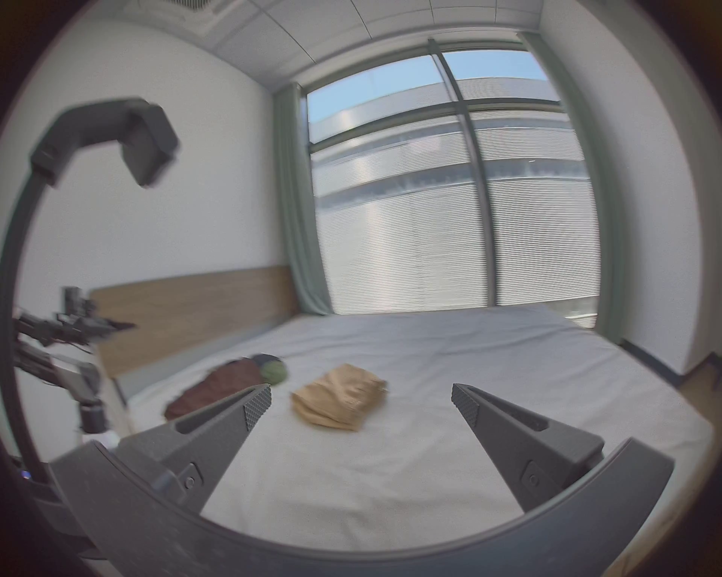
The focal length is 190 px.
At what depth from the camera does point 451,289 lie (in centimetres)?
144.9

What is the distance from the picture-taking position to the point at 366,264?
1.602 metres

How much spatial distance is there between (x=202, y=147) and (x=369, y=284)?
64.76 inches

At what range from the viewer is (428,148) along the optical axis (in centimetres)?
132.5

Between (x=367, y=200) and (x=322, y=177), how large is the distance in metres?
0.513

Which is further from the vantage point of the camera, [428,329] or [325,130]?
[325,130]

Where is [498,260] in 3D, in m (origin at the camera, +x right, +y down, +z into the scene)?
(0.995, -0.203, 1.213)

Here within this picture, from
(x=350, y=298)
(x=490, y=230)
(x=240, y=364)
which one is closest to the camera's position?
(x=240, y=364)

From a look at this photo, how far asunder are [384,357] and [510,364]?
48.5 cm

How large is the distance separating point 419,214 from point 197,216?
1560 mm

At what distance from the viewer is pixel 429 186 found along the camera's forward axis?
1378 mm

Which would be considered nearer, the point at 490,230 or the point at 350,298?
the point at 490,230

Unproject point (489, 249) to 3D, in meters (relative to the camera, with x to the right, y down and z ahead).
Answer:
(0.925, -0.279, 1.223)

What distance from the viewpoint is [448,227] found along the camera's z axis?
4.561ft

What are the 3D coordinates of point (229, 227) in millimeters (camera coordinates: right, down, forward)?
(-911, -428, 1175)

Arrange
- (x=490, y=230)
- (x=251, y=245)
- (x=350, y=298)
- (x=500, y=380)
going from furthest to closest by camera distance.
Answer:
(x=350, y=298), (x=251, y=245), (x=490, y=230), (x=500, y=380)

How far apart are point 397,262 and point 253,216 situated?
1216 millimetres

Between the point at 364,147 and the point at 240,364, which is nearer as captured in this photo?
the point at 240,364

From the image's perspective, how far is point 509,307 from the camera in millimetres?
1117

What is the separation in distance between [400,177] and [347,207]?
504 mm

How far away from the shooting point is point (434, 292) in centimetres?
148.9

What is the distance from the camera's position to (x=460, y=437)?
0.332 m

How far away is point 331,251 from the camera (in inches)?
65.62
